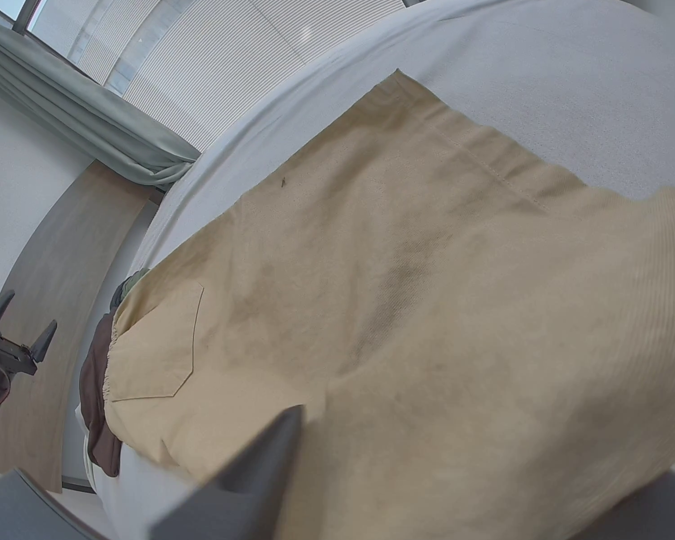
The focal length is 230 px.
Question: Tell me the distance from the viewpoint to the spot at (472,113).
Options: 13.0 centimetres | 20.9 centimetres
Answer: 13.0 centimetres

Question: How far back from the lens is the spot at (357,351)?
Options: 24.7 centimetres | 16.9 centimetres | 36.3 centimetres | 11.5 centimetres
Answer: 11.5 centimetres

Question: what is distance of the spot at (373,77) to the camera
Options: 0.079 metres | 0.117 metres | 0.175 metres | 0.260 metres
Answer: 0.260 metres

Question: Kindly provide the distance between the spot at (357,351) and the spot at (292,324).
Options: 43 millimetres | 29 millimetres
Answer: 43 millimetres

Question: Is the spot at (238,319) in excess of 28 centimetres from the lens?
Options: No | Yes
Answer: No

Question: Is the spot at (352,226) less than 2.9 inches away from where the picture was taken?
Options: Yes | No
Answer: No

